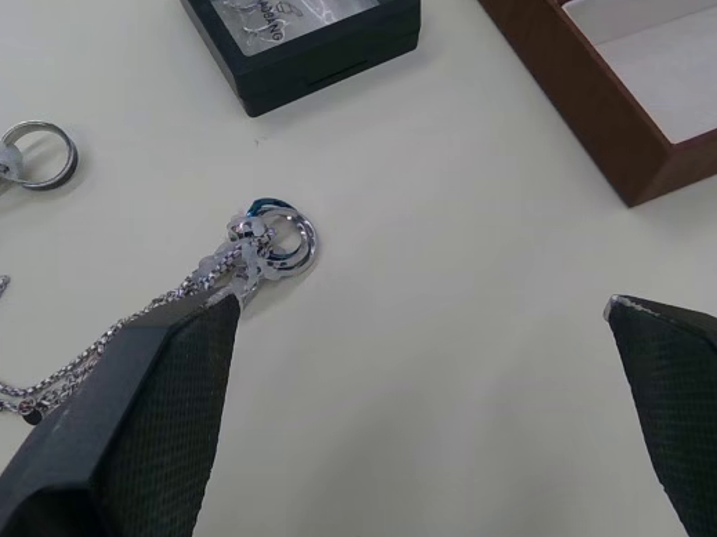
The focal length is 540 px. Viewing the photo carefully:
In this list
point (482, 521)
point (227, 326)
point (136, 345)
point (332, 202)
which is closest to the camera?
point (136, 345)

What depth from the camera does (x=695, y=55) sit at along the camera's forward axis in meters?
0.190

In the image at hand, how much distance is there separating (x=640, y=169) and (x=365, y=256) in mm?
84

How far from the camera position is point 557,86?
175 mm

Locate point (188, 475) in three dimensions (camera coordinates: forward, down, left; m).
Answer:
(0.077, 0.029, 0.024)

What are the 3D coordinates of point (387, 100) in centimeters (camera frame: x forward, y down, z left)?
(18.8, -5.9, -1.0)

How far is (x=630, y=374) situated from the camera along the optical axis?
0.094 metres

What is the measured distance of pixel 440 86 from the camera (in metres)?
0.189

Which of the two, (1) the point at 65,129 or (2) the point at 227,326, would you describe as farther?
(1) the point at 65,129

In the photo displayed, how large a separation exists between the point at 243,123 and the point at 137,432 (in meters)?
0.141

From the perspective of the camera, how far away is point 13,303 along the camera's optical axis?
15.8 centimetres

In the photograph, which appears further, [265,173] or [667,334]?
[265,173]

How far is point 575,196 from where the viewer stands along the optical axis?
16.7 cm

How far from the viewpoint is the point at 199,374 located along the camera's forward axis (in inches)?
3.22

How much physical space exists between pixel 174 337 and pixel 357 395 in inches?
2.92

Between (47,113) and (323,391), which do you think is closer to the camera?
(323,391)

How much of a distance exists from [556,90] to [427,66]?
0.046 m

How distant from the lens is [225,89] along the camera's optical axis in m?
0.193

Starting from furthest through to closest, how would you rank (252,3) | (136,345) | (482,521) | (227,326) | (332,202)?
(252,3) → (332,202) → (482,521) → (227,326) → (136,345)

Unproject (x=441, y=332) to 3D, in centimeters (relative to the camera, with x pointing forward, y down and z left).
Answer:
(14.7, 1.7, -2.3)

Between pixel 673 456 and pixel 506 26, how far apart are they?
0.162 metres

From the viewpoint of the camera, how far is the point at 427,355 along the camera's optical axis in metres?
0.144
